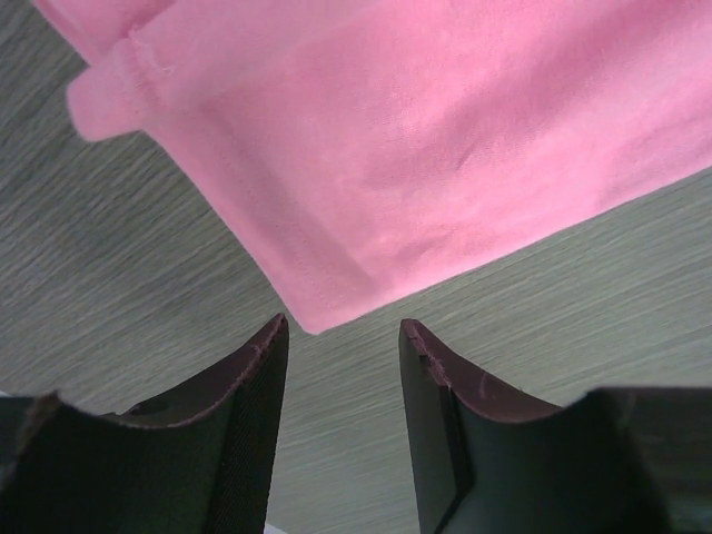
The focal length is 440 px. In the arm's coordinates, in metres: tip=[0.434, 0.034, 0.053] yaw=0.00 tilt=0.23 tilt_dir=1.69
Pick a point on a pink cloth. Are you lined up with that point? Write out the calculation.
Pink cloth: at (382, 145)
Going straight down, the gripper lands at: (350, 259)
Offset right in the picture ≈ 0.011 m
Offset up in the picture ≈ 0.049 m
Picture right, in the arm's axes = (cos(yaw), sin(yaw)) = (cos(0.00), sin(0.00)) = (1.000, 0.000)
Picture up, in the arm's axes = (-sin(yaw), cos(yaw)) = (0.000, 1.000)
Move = offset right · picture right + offset up · picture up = 0.011 · (1.000, 0.000) + 0.049 · (0.000, 1.000) = (0.011, 0.049) m
New position = tip + move = (0.434, 0.034) + (0.011, 0.049) = (0.445, 0.083) m
Distance to move = √(0.011² + 0.049²) = 0.050 m
Lined up (within 0.02 m)? 0.050 ≥ 0.02, so no
